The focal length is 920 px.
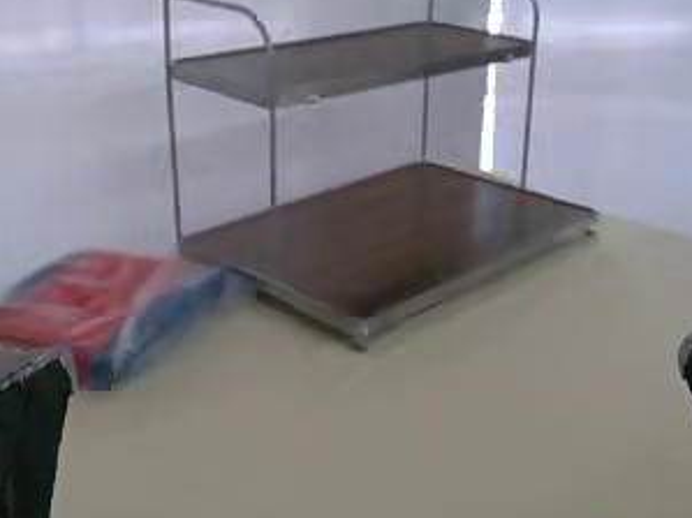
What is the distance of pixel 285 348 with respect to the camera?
22.74 inches

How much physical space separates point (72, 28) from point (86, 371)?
27.2 cm

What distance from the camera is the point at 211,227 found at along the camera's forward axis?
727mm

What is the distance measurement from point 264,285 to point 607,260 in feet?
0.879

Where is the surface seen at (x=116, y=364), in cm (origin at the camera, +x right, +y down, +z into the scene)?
(-13.2, 6.1, 52.4)

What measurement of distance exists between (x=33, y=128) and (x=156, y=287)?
16.6 cm

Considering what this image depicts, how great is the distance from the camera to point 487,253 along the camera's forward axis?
26.74 inches

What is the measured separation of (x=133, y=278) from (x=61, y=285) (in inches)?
1.85

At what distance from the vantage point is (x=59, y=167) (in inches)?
26.58

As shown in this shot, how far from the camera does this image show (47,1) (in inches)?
25.39

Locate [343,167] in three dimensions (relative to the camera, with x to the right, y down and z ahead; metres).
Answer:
(-0.003, -0.084, 0.850)

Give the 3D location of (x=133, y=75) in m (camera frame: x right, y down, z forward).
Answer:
(-0.163, -0.141, 0.701)

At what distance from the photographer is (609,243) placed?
2.447 feet

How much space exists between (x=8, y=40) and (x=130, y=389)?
272mm

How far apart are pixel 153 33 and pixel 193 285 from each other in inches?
8.61

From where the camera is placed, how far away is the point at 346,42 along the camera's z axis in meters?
0.741

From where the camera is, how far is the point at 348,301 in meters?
0.599

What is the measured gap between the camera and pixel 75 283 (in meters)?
0.602
